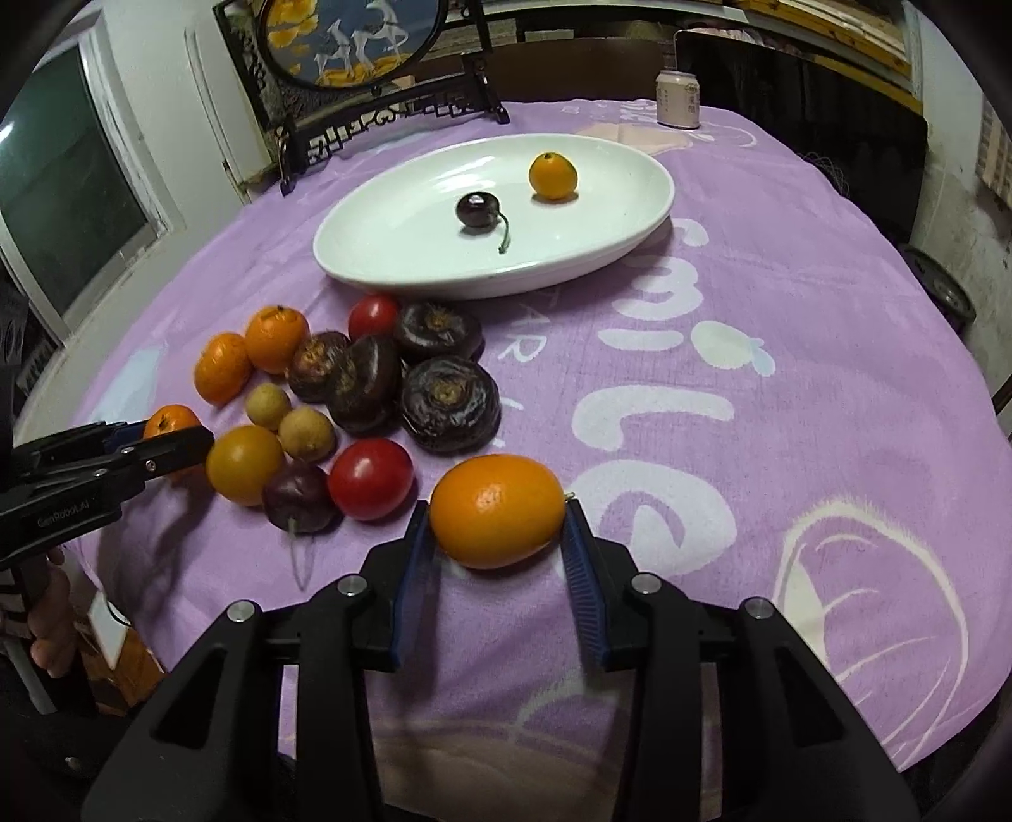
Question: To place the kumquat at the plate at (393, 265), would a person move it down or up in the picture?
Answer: up

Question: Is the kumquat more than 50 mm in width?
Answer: no

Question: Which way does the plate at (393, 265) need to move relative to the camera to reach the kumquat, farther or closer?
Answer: closer

